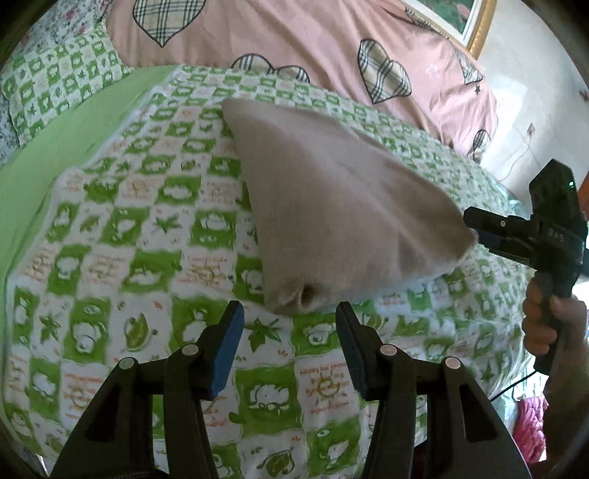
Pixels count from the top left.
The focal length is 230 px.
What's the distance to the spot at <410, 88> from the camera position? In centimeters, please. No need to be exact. 48 centimeters.
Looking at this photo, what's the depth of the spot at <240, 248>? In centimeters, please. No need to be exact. 18 centimeters.
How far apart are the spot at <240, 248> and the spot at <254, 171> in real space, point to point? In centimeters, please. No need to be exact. 7 centimeters.
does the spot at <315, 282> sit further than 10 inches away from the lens No.
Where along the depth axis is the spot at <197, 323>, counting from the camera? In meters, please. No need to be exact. 0.13 meters.
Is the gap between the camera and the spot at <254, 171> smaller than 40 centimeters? Yes.
